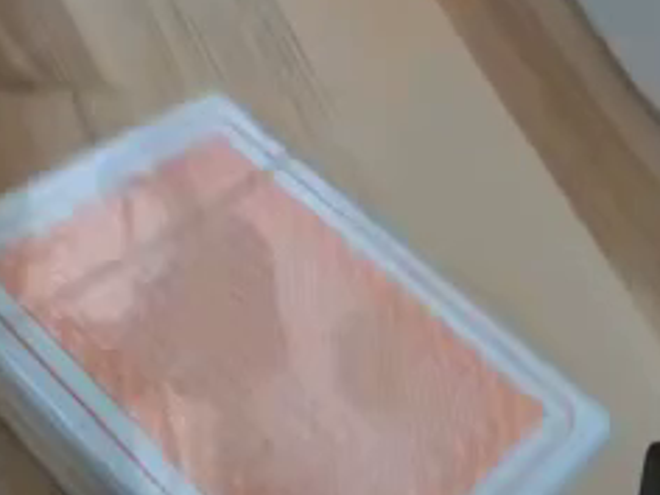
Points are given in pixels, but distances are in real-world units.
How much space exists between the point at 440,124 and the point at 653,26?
6.2cm

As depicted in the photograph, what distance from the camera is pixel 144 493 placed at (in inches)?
4.47

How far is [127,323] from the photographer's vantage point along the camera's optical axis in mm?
129

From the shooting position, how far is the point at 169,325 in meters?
0.130

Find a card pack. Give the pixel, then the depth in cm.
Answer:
[253, 440], 12.3 cm

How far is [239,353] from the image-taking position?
0.131 m

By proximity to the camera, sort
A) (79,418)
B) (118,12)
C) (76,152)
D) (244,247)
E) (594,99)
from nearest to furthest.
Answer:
(79,418)
(244,247)
(76,152)
(118,12)
(594,99)

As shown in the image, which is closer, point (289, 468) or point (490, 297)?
point (289, 468)

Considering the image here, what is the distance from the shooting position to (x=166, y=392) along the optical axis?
0.405 ft

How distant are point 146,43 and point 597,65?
0.114m

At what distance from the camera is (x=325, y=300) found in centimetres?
14.1

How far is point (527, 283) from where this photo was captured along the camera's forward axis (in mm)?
184

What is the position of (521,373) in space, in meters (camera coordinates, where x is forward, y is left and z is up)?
(0.142, -0.029, -0.019)

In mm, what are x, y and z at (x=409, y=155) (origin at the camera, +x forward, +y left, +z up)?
(200, -16, 19)

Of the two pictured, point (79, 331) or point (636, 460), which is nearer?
point (79, 331)

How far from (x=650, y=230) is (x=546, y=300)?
37mm

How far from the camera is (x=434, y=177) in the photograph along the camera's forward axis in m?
0.198
